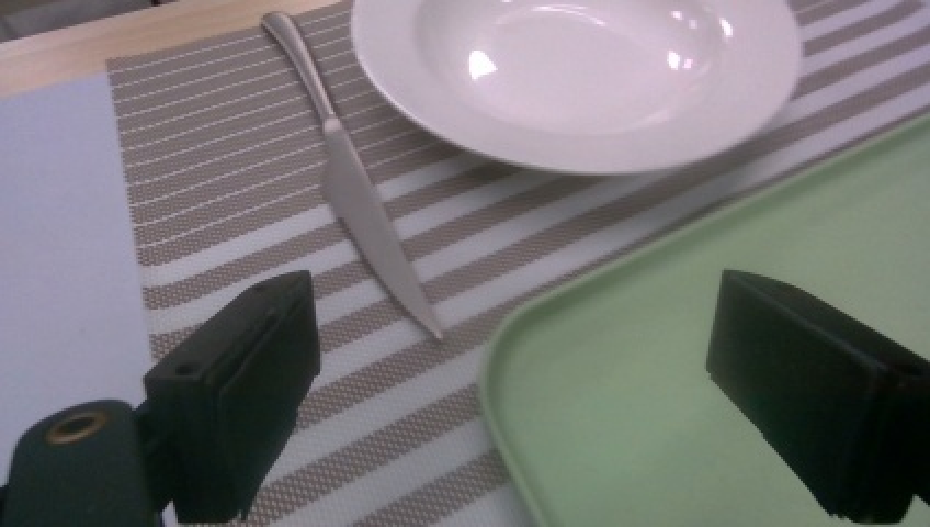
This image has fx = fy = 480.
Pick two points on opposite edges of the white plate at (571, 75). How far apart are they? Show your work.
Physical size ≈ 17.7 cm
Edge pixels: (376, 87), (792, 87)
Size in pixels = 792 − 376 = 416 px
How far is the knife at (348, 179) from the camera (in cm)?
21.6
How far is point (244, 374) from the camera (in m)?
0.07
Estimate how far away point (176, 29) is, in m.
0.28
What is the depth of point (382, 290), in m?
0.19
